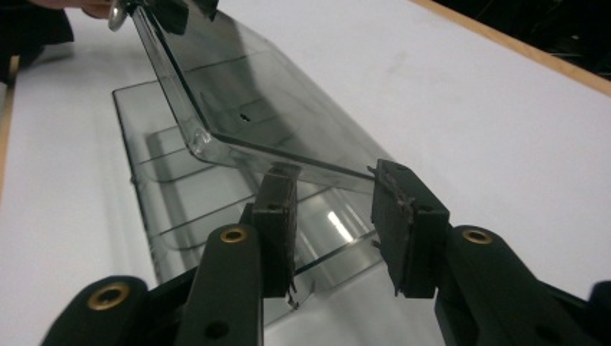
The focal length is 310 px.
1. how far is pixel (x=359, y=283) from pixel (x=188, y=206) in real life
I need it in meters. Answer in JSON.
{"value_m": 0.118}
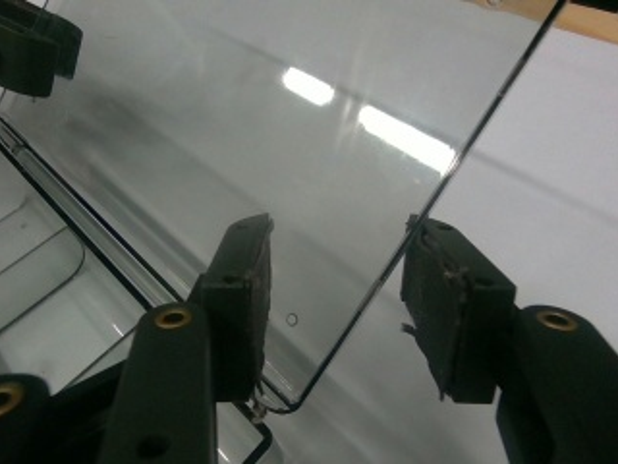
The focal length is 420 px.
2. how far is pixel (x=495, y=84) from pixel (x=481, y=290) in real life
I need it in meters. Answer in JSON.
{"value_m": 0.204}
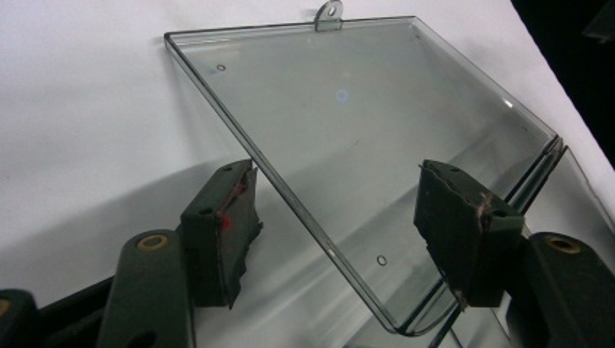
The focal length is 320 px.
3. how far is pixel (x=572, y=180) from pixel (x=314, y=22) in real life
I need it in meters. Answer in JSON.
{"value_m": 0.295}
